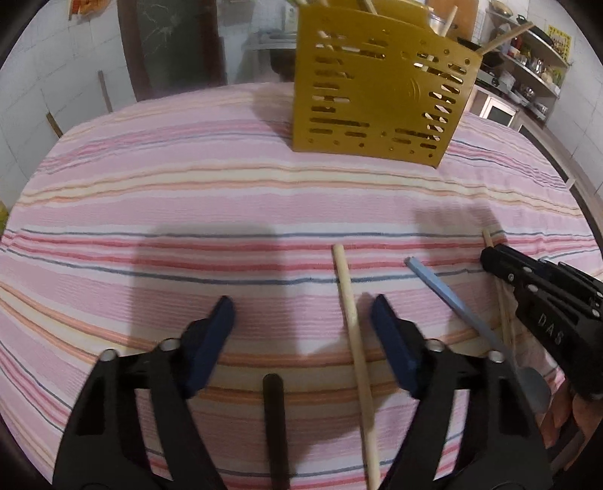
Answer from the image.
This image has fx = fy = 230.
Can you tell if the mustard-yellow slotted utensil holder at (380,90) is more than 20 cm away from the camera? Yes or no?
No.
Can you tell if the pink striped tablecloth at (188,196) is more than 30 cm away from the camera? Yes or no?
No.
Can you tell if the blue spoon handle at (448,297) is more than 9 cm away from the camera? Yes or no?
Yes.
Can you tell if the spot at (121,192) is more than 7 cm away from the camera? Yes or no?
Yes.
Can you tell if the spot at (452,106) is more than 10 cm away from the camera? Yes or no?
Yes.
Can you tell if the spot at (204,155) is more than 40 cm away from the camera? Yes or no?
No.
